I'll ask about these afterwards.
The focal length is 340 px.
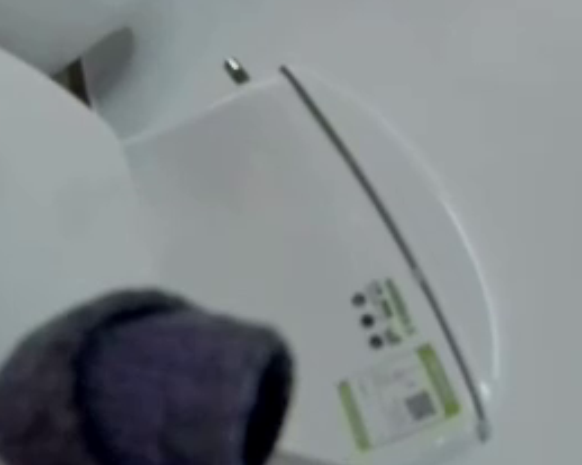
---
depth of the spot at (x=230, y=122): 33.0 cm.
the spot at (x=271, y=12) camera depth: 83.6 cm.
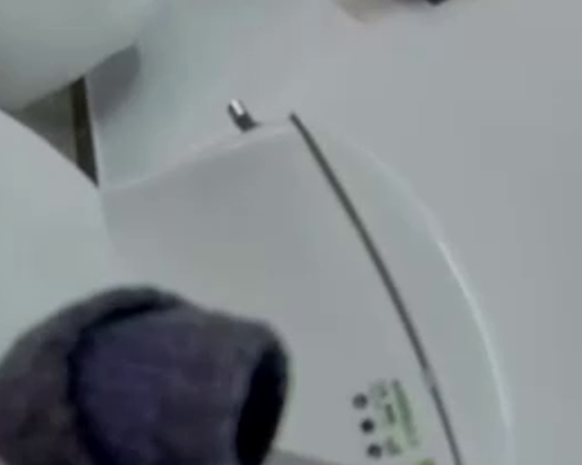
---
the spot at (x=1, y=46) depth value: 55.4 cm.
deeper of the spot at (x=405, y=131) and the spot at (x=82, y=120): The spot at (x=82, y=120).
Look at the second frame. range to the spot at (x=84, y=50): 68.3 cm.
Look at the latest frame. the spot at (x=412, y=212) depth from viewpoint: 26.6 cm.
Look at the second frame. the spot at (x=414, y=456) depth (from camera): 19.8 cm.
